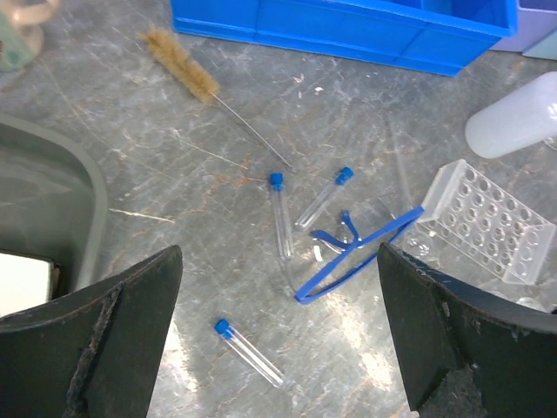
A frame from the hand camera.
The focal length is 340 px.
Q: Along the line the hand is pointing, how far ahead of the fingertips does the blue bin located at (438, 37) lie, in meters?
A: 0.276
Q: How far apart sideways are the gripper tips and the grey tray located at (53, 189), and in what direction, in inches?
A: 8.1 to the left
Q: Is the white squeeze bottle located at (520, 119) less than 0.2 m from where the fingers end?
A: no
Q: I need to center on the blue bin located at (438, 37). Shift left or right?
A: right
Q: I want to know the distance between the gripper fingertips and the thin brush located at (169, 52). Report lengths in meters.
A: 0.273
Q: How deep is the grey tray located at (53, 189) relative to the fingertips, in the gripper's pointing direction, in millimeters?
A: 130
